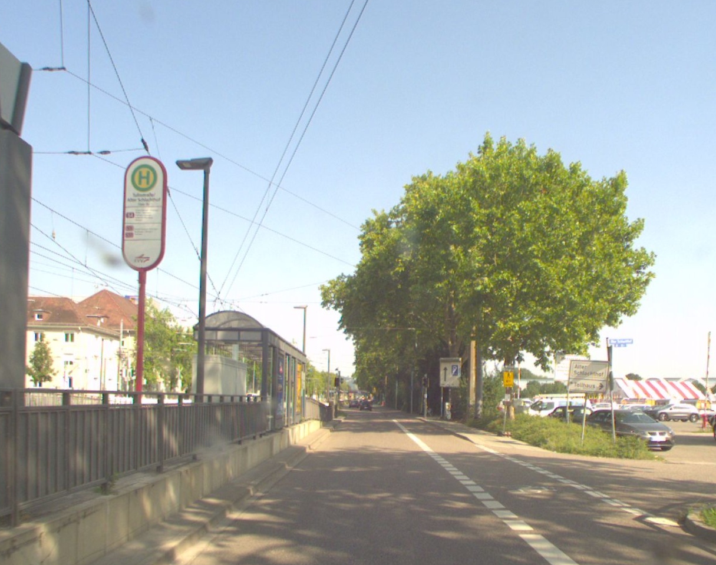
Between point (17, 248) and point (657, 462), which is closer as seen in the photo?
point (17, 248)

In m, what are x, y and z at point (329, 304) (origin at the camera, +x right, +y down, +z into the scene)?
(-2.16, 1.74, 43.06)

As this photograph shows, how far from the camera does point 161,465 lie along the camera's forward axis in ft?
21.3

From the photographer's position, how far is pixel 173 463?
271 inches

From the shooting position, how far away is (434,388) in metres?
50.9

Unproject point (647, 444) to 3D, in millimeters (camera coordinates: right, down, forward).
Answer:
(9775, 5378, 18585)

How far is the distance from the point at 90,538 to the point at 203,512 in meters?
2.05

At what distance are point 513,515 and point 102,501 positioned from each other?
4663 mm

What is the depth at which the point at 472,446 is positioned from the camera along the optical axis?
16599mm

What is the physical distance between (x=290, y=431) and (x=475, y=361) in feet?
68.8

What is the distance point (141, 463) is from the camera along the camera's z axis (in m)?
5.97

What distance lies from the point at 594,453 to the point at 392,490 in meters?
10.4

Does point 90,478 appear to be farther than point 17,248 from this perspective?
Yes

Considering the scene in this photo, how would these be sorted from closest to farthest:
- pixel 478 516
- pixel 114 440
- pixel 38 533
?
1. pixel 38 533
2. pixel 114 440
3. pixel 478 516

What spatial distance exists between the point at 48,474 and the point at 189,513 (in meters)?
2.44

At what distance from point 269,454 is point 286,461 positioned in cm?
61

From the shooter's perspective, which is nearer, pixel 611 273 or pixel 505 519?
pixel 505 519

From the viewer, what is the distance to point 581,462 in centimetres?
1281

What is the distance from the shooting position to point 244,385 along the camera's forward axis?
12.5 meters

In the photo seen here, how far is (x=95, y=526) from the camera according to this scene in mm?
4559

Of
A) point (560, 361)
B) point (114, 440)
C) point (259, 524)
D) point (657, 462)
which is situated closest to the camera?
point (114, 440)

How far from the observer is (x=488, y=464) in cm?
1213

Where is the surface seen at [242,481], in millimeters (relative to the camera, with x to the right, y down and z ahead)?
(-1906, 3196, 8938)
